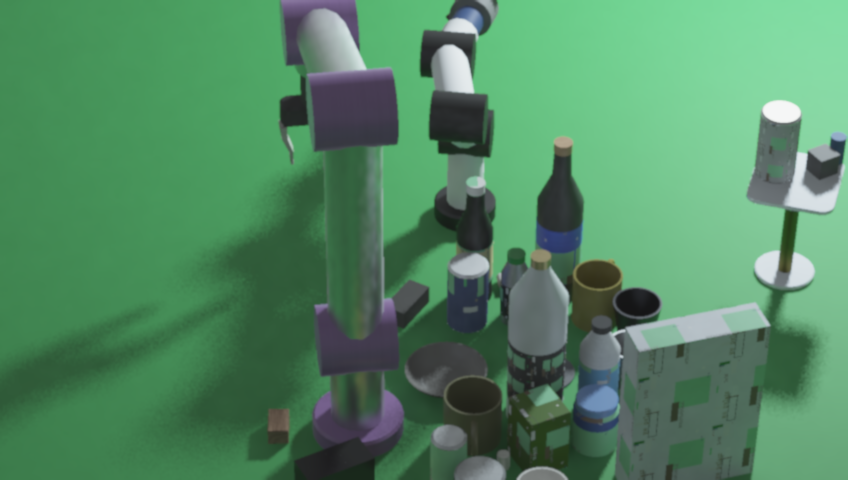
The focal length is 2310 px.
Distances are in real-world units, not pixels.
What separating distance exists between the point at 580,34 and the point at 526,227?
0.614 m

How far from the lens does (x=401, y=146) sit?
4131 millimetres

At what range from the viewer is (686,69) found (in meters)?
4.325

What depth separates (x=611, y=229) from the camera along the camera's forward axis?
3.942 metres

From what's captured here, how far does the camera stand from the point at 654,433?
132.32 inches

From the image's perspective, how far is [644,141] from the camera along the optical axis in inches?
163.15

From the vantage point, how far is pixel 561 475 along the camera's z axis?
3.308 metres

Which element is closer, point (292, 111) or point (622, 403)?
point (622, 403)

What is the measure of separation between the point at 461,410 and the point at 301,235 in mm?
531

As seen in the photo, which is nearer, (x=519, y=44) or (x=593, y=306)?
(x=593, y=306)

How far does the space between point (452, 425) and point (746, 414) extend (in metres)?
0.435

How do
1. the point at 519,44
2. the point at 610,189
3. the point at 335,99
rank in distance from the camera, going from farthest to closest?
the point at 519,44 > the point at 610,189 > the point at 335,99

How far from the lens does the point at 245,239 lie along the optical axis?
3919 millimetres

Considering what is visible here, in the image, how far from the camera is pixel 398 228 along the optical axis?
12.938 ft

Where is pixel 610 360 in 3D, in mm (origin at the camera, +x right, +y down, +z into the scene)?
(283, 183, 3496)

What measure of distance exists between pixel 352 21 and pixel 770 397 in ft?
2.881

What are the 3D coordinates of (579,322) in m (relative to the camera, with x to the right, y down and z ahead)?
(0.252, 0.133, 3.730)

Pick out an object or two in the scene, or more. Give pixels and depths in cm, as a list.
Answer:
- bottle (537,330): 341.9 cm
- can (467,292): 366.8 cm
